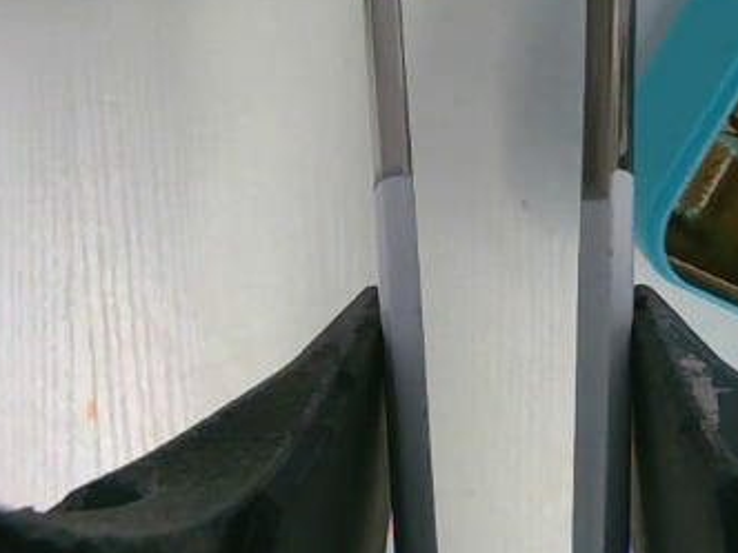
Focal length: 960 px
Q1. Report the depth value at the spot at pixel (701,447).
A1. Approximately 8.4 cm.

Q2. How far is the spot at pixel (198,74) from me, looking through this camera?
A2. Approximately 33.7 cm.

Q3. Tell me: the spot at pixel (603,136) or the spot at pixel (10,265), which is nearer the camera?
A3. The spot at pixel (603,136).

